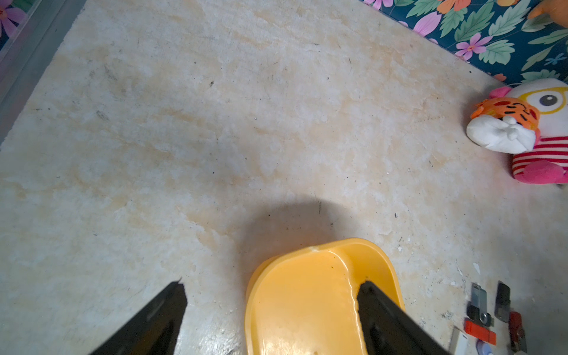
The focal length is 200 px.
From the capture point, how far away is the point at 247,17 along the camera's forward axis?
0.306m

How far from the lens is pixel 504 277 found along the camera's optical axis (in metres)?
0.343

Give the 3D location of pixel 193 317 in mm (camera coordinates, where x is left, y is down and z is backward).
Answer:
(87, 136, -207)

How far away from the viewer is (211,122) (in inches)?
10.04

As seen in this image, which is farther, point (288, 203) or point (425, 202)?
point (425, 202)

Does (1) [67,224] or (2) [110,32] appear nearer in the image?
(1) [67,224]

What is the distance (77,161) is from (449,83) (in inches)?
24.72

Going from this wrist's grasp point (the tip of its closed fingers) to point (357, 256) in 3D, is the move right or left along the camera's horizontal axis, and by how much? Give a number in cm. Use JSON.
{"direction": "right", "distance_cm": 9.9}

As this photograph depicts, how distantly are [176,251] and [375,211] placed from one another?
269mm

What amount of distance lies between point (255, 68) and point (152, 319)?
0.967ft

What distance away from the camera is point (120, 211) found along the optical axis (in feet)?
0.686

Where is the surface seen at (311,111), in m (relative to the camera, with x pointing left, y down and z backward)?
(-0.053, -0.093, -0.301)

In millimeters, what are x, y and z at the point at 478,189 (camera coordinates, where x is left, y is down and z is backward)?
(-377, 21, -370)

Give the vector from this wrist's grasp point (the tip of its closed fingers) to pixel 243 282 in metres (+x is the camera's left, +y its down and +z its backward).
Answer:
(0.038, 0.061, -0.131)

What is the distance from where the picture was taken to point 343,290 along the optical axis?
0.831ft

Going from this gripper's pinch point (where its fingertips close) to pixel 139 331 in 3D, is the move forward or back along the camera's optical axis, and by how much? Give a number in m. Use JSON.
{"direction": "back", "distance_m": 0.030}

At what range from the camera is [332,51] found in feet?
1.116

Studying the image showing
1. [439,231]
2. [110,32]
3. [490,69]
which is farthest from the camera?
[490,69]

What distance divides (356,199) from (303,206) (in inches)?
3.34

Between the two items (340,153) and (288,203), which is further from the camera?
(340,153)

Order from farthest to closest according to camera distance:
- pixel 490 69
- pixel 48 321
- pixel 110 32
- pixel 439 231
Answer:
pixel 490 69 → pixel 439 231 → pixel 110 32 → pixel 48 321

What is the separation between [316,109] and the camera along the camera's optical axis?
30.4cm

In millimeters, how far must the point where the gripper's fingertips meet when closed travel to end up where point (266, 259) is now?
149

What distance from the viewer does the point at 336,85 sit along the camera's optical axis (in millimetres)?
326

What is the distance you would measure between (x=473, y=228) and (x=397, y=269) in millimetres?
184

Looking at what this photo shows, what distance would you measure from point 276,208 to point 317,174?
7.6cm

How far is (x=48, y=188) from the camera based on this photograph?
0.647ft
